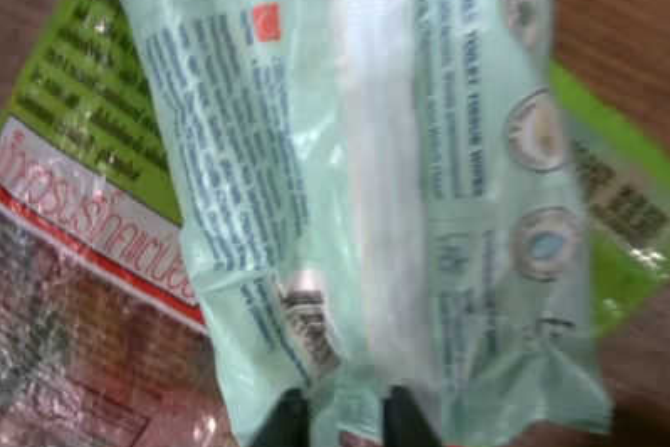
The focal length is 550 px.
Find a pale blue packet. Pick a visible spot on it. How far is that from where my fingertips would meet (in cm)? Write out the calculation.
Where the fingertips would meet: pixel (343, 418), depth ≈ 9.5 cm
Pale blue packet: pixel (387, 251), depth ≈ 8.6 cm
Forward = object depth − fingertip depth = 8.6 − 9.5 = -0.9 cm
Right of the fingertips ≈ 0.7 cm
Down from the fingertips ≈ -3.0 cm
Distance = √(forward² + right² + down²) = √((-0.9)² + 0.7² + (-3.0)²) = 3.2 cm
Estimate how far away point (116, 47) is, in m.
0.10
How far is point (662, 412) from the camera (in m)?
0.14
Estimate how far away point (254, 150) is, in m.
0.09
